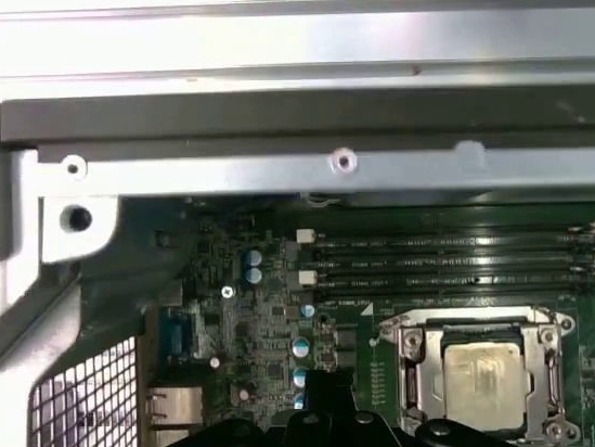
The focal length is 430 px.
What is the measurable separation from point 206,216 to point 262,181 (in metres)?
0.154

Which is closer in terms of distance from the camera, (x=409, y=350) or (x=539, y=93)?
(x=539, y=93)

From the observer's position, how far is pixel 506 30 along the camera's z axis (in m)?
0.254

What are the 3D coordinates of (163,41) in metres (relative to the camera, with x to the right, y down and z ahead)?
(-0.080, -0.108, 0.256)

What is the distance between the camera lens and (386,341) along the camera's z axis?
223 millimetres

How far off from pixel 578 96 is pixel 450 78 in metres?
0.196

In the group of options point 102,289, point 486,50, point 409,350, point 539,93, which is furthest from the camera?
point 486,50

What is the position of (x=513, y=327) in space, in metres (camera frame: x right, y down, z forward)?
(0.110, 0.053, 0.218)

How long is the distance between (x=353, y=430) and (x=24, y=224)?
0.088 meters

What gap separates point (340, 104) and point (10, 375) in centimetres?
9.1

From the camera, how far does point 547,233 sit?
0.222 meters

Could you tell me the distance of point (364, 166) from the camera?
7.9 cm

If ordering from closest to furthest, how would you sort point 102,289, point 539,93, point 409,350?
point 539,93
point 102,289
point 409,350

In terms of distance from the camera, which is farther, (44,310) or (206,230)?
(206,230)

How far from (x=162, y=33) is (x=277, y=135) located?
0.217m

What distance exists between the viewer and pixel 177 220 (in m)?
0.157

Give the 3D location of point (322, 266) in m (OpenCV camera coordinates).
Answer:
(0.013, 0.022, 0.221)

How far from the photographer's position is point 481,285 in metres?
0.223

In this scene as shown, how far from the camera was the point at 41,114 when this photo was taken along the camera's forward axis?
0.079 meters

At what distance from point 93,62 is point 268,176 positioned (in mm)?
229

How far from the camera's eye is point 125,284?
12.9 centimetres

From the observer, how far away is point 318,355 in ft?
0.731

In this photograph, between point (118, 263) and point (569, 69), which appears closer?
point (118, 263)
